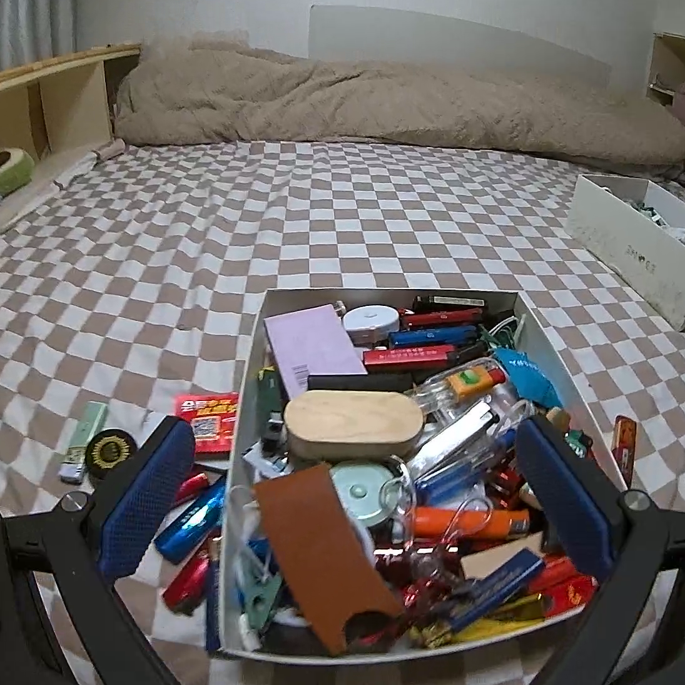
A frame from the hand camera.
[request] If a finger tracing straight across the picture must touch the red packet at (209, 422) before the oval wooden lid, does it start from the right or left?
[reply] left
[request] Assuming x increases rightward, does the shiny blue lighter at (193, 519) have a smaller x-coordinate than the image's centre pixel?
[reply] yes
[request] To swap the lilac card at (312, 347) and the orange lighter at (471, 520), which way should someone at the camera slide the orange lighter at (471, 520), left or right?
[reply] left
[request] Coming at the lilac card at (312, 347) from the side opposite the pale green lighter at (84, 441): is that the left or right in the camera image?
[reply] right
[request] Reading the picture like a line of English text, which of the oval wooden lid or the pale green lighter at (84, 441) would you reach first?
[reply] the pale green lighter
[request] If the wrist turned the camera toward the shiny blue lighter at (193, 519), would it be turning right or left?
[reply] left
